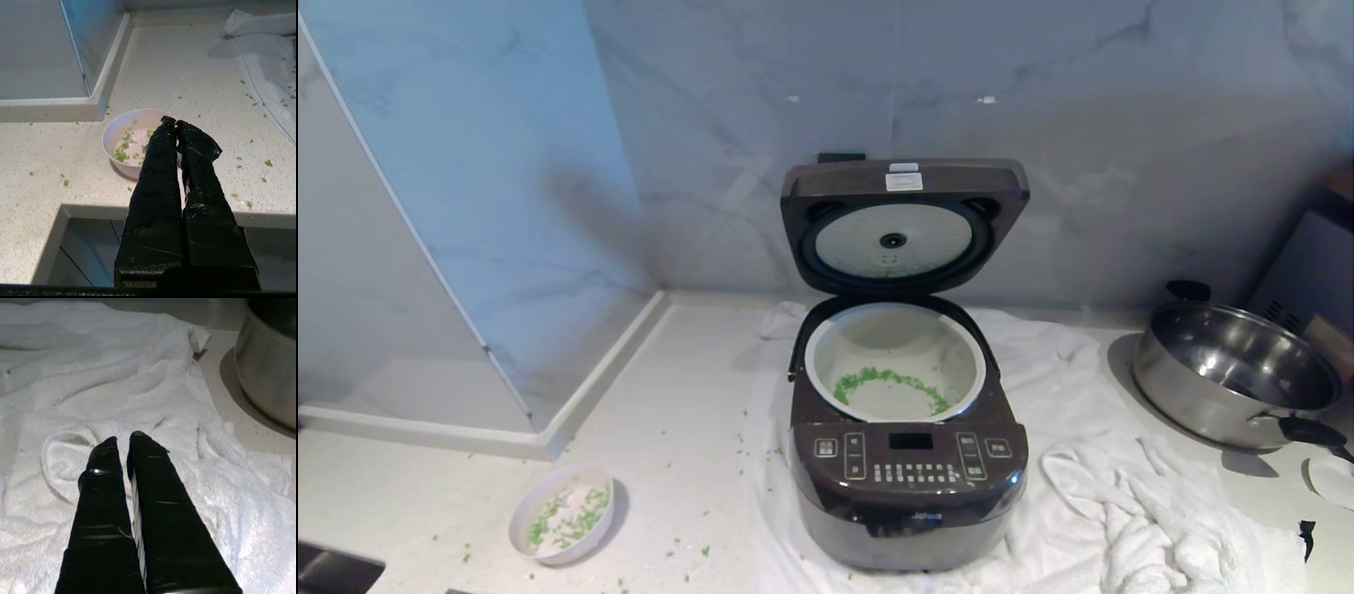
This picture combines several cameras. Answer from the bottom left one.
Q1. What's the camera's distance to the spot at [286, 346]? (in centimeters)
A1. 43.1 centimeters.

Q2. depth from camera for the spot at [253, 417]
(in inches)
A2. 19.5 inches.

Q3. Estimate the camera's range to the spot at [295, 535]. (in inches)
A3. 14.6 inches.

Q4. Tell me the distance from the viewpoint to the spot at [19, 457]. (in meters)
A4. 0.412 meters.

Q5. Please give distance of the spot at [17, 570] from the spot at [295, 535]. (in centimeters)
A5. 22.8 centimeters.

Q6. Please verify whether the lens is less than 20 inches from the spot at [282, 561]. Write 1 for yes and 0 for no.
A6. 1

